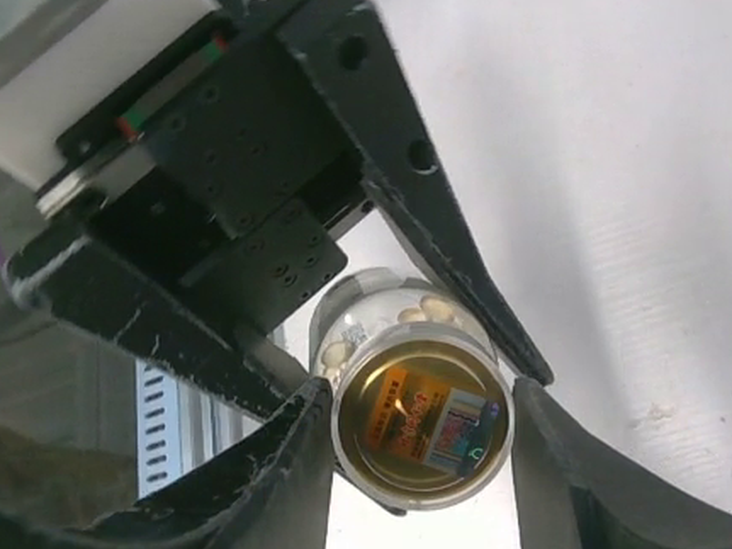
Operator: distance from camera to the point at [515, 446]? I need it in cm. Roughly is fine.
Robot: 13 cm
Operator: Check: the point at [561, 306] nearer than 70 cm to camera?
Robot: yes
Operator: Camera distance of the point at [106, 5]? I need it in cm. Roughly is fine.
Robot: 14 cm
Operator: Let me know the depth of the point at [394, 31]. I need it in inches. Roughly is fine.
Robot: 18 in
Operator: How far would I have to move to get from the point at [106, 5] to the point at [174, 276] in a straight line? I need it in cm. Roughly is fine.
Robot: 7 cm
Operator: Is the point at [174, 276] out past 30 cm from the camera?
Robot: no
